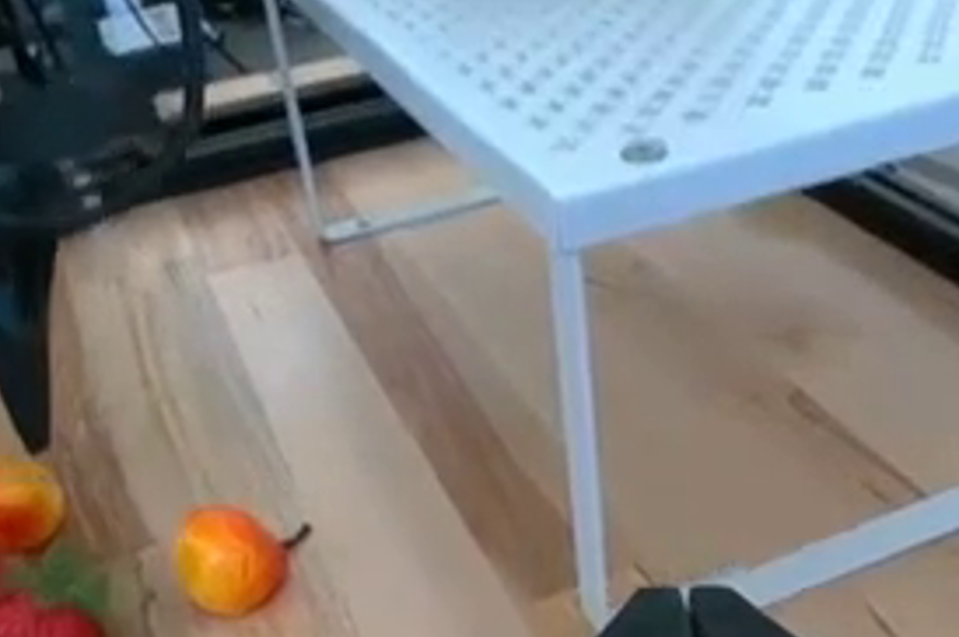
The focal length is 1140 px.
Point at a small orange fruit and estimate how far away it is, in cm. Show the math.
Pixel: (232, 554)
Edge pixels: (178, 548), (285, 579)
Apparent size = sqrt((285 - 178)^2 + (579 - 548)^2) = 111 px
Actual size ≈ 3.2 cm
Distance = focal length * actual size / apparent size = 1140 * 3.2 / 111 = 32.9 cm
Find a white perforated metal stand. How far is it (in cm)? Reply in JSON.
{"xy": [673, 71], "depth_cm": 28.4}
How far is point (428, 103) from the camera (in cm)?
28.4
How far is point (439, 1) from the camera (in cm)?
35.0
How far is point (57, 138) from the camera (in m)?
0.308
